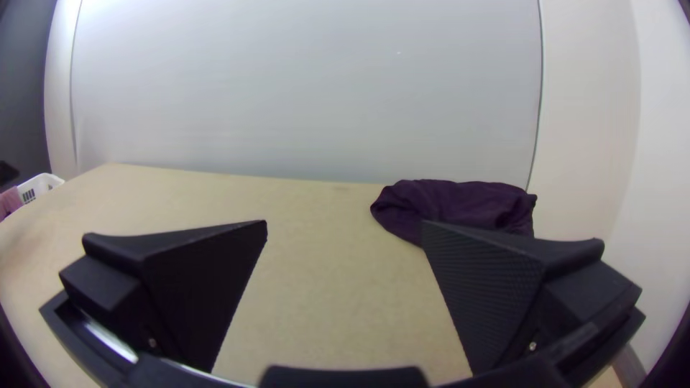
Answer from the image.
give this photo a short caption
purple cloth on a tan table
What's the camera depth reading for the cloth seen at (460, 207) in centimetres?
about 37.1 cm
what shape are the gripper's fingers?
roughly triangular, like wedges
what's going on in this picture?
a black two-fingered gripper is over a tan tabletop with a crumpled dark purple cloth near the back right and part of a white basket at the left edge.
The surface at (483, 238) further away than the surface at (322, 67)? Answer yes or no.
no
